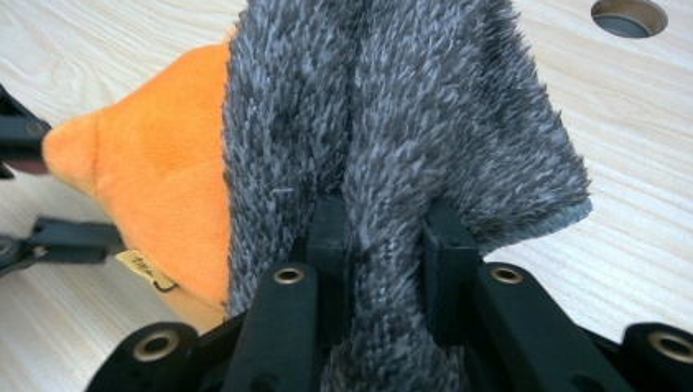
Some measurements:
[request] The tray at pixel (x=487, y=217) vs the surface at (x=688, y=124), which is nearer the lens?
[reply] I can't see the tray here.
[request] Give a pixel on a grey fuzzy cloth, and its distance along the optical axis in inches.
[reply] (x=394, y=122), 3 in
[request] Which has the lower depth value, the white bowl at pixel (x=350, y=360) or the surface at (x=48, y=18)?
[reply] I'd need a view that shows the white bowl, and this one doesn't.
